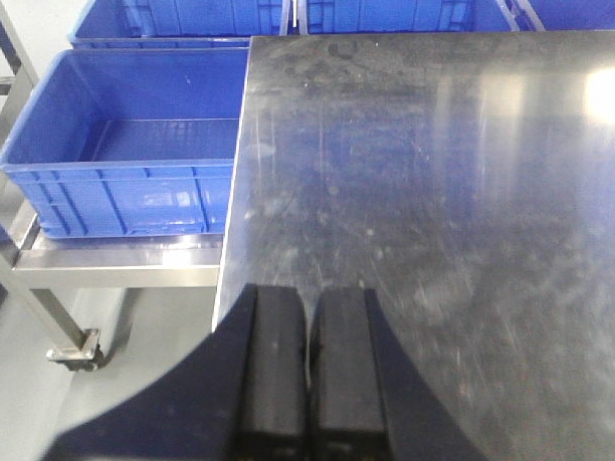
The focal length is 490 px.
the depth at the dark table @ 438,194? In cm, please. 34.0 cm
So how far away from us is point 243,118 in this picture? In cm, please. 39.8 cm
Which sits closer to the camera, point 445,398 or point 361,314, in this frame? point 361,314
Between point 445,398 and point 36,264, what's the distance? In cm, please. 74.0 cm
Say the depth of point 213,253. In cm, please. 80.2 cm
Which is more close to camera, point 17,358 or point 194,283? point 194,283
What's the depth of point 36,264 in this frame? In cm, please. 79.3 cm
